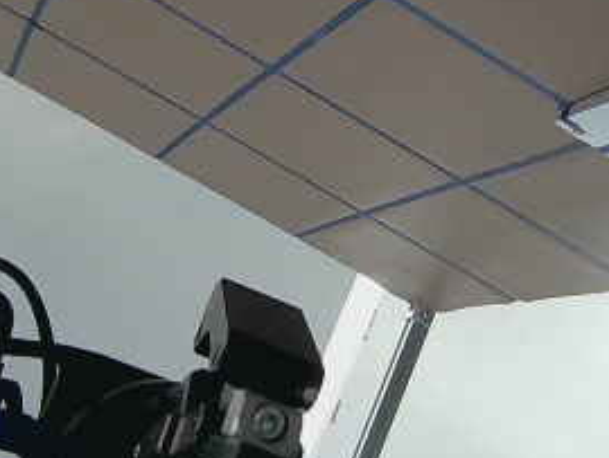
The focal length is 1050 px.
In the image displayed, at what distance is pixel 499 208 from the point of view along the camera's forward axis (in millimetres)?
1169

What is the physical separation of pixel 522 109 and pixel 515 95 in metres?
0.021

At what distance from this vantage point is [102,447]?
1.133 feet

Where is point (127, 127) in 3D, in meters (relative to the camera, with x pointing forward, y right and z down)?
(1.424, -0.243, -0.139)

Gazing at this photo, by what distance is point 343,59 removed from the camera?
992mm

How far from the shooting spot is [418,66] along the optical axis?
0.949 m

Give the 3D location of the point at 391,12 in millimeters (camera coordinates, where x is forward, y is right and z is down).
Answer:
(881, 73, -182)

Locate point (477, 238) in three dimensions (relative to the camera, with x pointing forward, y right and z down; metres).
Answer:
(1.283, 0.204, 0.010)

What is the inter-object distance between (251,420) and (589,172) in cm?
79.1

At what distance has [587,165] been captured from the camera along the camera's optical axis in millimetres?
1000

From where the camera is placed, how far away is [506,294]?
4.661 ft

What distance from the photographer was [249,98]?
3.816 ft

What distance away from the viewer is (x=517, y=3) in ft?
2.613

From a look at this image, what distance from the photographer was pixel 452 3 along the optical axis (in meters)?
0.830

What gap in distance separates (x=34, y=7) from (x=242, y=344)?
0.973 meters
